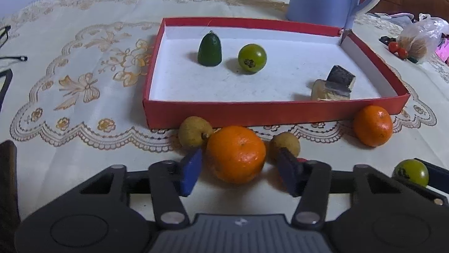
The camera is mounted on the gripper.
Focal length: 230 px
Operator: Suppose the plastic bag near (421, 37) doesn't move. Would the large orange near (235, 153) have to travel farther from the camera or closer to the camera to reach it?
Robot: farther
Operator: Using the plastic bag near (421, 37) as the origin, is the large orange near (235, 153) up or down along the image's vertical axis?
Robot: down
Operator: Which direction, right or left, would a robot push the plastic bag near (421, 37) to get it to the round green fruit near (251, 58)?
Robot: left
